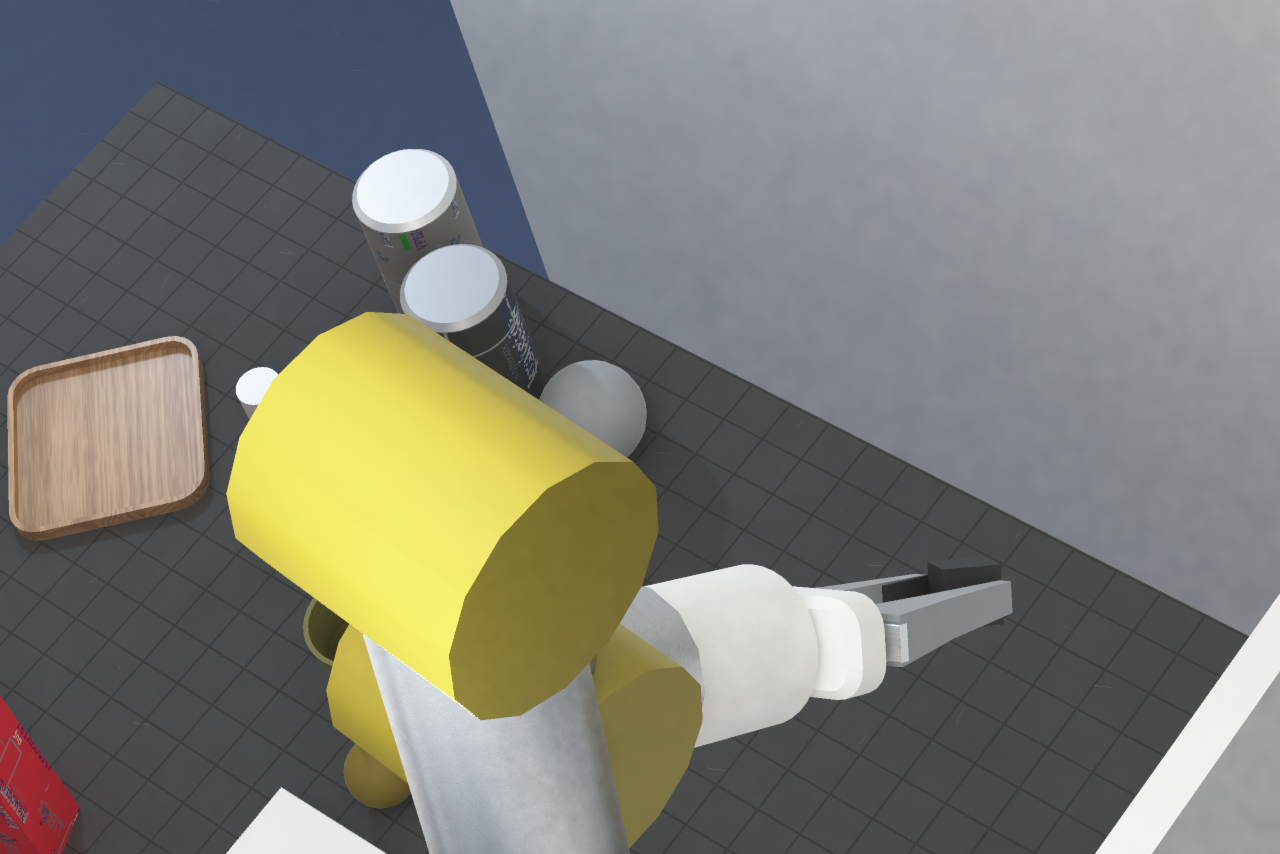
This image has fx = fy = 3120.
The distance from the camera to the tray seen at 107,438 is 2.00 m.
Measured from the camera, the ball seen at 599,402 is 1.87 m away.
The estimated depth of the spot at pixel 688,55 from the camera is 2.26 m.
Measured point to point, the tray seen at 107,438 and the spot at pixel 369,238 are 0.23 m apart.
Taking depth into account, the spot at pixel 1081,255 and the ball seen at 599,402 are 0.42 m apart.
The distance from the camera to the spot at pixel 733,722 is 1.32 m.
